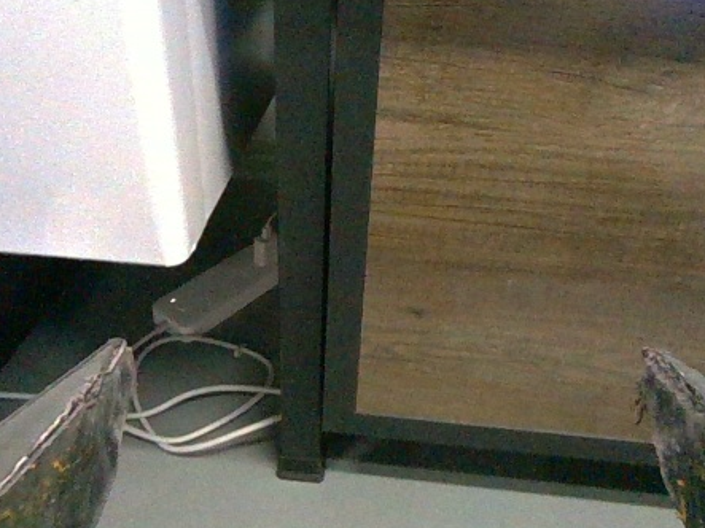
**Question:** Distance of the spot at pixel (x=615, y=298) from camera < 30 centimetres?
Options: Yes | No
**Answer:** No

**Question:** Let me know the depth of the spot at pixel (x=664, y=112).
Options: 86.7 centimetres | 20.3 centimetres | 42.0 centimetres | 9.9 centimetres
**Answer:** 42.0 centimetres

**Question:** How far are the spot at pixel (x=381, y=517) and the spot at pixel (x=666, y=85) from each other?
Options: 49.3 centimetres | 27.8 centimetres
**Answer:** 49.3 centimetres

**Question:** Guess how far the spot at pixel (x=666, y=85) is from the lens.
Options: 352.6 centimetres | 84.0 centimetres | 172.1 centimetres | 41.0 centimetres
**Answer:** 41.0 centimetres

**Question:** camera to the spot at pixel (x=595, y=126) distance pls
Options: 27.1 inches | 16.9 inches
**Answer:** 16.9 inches

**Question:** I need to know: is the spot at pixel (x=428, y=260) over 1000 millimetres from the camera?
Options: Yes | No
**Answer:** No

